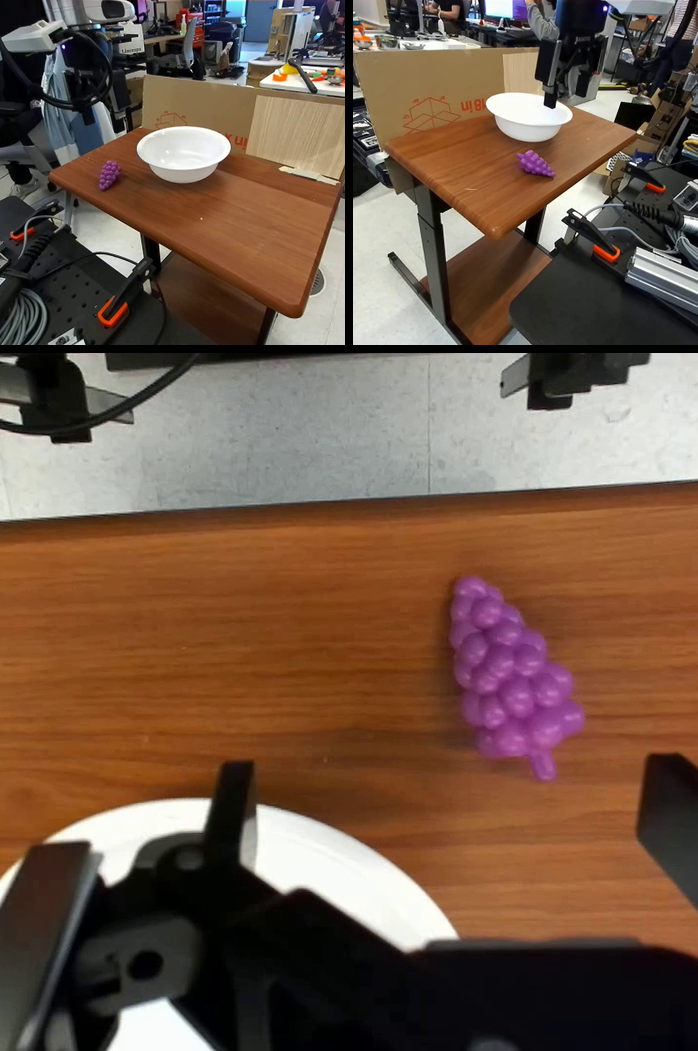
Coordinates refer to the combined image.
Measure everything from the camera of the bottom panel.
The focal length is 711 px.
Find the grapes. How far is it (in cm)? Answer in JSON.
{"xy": [511, 678], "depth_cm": 25.0}
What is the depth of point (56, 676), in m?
0.304
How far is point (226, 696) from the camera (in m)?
0.302
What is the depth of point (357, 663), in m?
0.293
